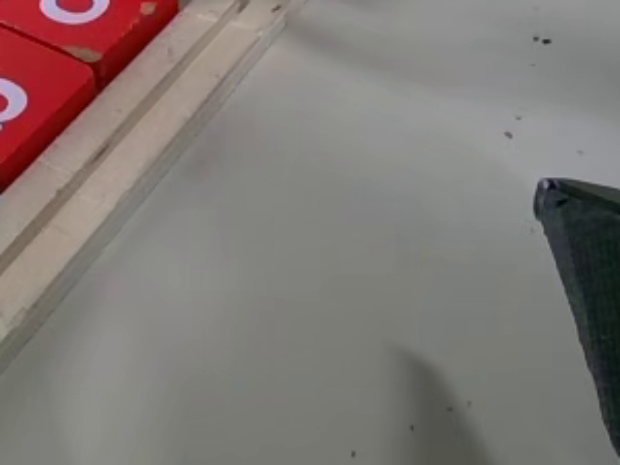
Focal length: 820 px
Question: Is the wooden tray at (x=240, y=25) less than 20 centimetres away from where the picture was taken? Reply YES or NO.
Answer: YES

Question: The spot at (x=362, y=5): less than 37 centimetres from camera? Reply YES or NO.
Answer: YES

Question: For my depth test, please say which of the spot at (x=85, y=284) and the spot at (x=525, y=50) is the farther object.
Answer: Of the spot at (x=85, y=284) and the spot at (x=525, y=50), the one with the larger depth is the spot at (x=525, y=50).

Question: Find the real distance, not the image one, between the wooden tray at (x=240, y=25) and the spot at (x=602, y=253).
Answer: The segment joining the wooden tray at (x=240, y=25) and the spot at (x=602, y=253) has a length of 10.5 centimetres.

